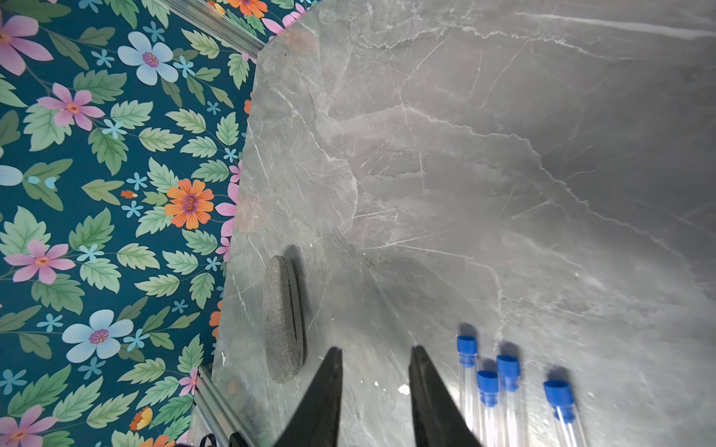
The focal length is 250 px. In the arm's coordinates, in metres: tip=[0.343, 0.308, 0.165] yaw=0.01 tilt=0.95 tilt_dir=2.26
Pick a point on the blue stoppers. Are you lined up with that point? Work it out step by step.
Blue stoppers: at (508, 368)
Spot straight below the gripper: (492, 317)
Error right in the image ≈ 0.012 m
Error up in the image ≈ -0.031 m
Image right, in the arm's axes = (cos(yaw), sin(yaw)) = (cos(0.01), sin(0.01)) = (1.000, 0.010)
Image up, in the arm's axes = (-sin(yaw), cos(yaw)) = (-0.010, 1.000)
Move = error right × image right + error up × image up = 0.012 × (1.000, 0.010) + (-0.031) × (-0.010, 1.000) = (0.012, -0.031) m
Goal = tip + move = (0.343, 0.308) + (0.012, -0.031) = (0.355, 0.277) m
Distance to move = √(0.012² + (-0.031)²) = 0.033 m
Lined up (within 0.02 m)? 0.033 ≥ 0.02, so no
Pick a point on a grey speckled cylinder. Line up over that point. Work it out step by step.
Grey speckled cylinder: at (282, 321)
Spot straight below the gripper: (492, 317)
Error right in the image ≈ -0.257 m
Error up in the image ≈ -0.025 m
Image right, in the arm's axes = (cos(yaw), sin(yaw)) = (cos(0.01), sin(0.01)) = (1.000, 0.010)
Image up, in the arm's axes = (-sin(yaw), cos(yaw)) = (-0.010, 1.000)
Move = error right × image right + error up × image up = -0.257 × (1.000, 0.010) + (-0.025) × (-0.010, 1.000) = (-0.257, -0.028) m
Goal = tip + move = (0.343, 0.308) + (-0.257, -0.028) = (0.086, 0.280) m
Distance to move = √((-0.257)² + (-0.028)²) = 0.259 m
Lined up before the move (within 0.02 m)? 0.259 ≥ 0.02, so no
